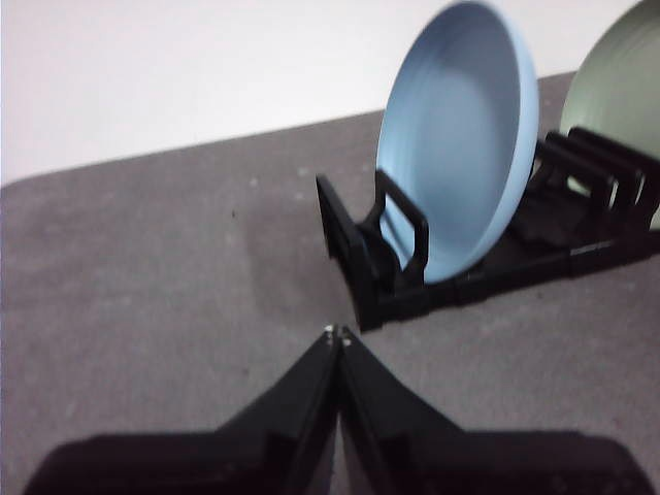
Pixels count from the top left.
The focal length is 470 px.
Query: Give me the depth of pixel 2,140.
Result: about 0.672 m
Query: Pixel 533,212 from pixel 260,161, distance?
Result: about 0.378 m
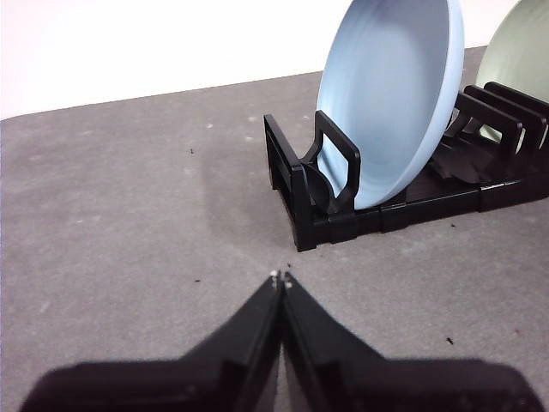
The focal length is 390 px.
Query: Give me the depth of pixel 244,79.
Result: about 0.749 m
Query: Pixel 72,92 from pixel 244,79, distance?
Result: about 0.306 m
